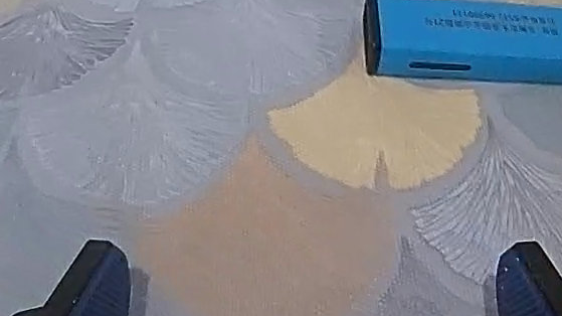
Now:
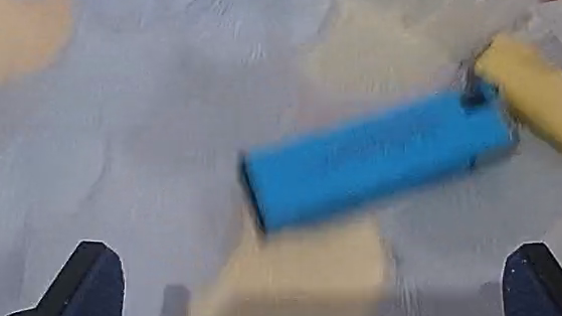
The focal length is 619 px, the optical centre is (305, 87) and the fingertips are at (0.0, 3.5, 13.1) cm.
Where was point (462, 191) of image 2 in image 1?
out of view
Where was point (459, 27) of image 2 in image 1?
out of view
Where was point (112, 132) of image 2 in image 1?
out of view
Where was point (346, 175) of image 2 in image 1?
[462, 38]
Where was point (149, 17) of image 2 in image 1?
out of view
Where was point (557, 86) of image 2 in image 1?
out of view
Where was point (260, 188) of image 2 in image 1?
[380, 20]
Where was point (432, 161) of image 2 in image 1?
[545, 58]
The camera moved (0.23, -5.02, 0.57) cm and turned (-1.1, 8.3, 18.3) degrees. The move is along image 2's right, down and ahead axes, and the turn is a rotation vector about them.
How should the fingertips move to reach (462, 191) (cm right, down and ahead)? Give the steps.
In image 1: out of view, so can't triangulate
Estimated depth ≈ 17.1 cm
Right of the camera ≈ 4.5 cm
Down from the camera ≈ 3.0 cm
Offset = (right, down, depth) − fingertips = (4.5, 3.0, 17.1) − (0.0, 3.5, 13.1) = (4.5, -0.5, 4.0) cm
Between the fingers? no
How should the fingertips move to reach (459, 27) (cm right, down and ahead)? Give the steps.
In image 1: out of view, so can't triangulate
Estimated depth ≈ 21.3 cm
Right of the camera = (x − centre x) × depth ÷ focal length = (459 − 305) × 21.3 ÷ 619 = 5.3 cm
Down from the camera = (y − centre y) × depth ÷ focal length = (27 − 87) × 21.3 ÷ 619 = -2.1 cm
Offset = (right, down, depth) − fingertips = (5.3, -2.1, 21.3) − (0.0, 3.5, 13.1) = (5.3, -5.6, 8.2) cm
Between the fingers? no
